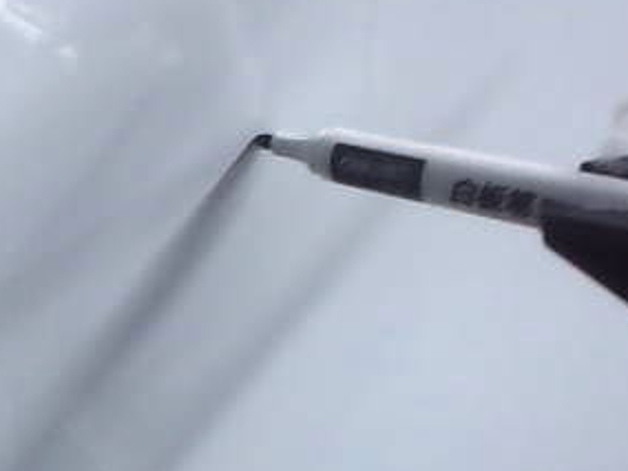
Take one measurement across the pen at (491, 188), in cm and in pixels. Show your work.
Real size: about 1.4 cm
Endpoints: (486, 215), (497, 158)
Size in the image = sqrt((497 - 486)^2 + (215 - 158)^2) = 58 px
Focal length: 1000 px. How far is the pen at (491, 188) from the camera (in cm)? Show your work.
Distance from the camera = focal length * real size / size in the image = 1000 * 1.4 / 58 = 24.1 cm
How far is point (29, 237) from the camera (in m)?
0.28
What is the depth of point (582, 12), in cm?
34.2
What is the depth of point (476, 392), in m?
0.44
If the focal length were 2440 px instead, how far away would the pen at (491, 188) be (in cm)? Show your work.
Distance from the camera = focal length * real size / size in the image = 2440 * 1.4 / 58 = 58.9 cm
